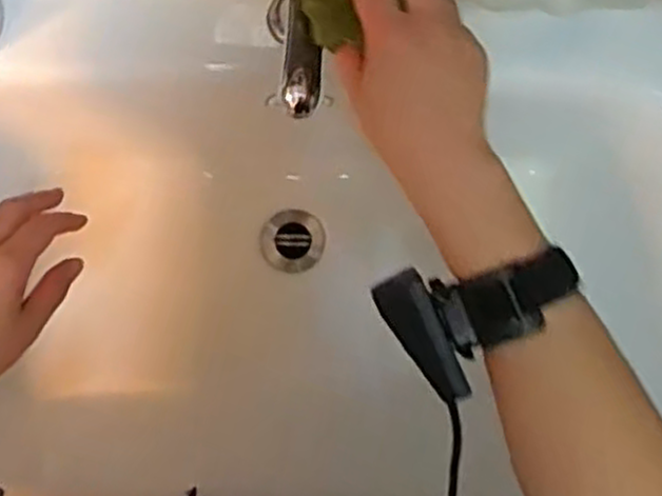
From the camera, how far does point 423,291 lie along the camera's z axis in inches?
18.01

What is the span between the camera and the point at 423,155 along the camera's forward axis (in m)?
0.437

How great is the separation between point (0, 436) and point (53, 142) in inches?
10.04

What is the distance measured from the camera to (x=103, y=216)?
746 mm

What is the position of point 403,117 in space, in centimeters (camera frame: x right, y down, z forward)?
(3.9, -7.3, 43.7)

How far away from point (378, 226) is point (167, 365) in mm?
246

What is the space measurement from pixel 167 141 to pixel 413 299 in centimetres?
37.0

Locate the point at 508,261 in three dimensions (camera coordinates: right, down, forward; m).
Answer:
(0.088, 0.004, 0.422)

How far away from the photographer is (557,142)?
73.1cm

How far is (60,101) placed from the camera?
2.244 ft

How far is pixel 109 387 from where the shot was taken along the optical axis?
2.550 ft

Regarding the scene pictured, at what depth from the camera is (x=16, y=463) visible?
2.151ft

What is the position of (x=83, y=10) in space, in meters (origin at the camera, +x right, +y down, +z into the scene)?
(-0.219, -0.210, 0.660)

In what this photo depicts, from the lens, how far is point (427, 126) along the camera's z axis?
433mm

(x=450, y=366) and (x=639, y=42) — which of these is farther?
(x=639, y=42)

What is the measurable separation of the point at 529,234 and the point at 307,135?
1.160ft

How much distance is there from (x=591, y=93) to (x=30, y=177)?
50.4cm

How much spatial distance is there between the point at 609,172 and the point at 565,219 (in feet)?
0.191

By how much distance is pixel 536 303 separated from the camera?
0.417 m
